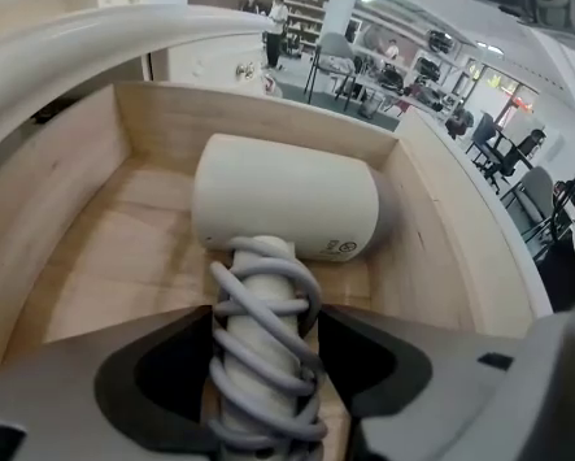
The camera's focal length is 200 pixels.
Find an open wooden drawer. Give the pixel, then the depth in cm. x=242, y=121, 14.0 cm
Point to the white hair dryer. x=286, y=214
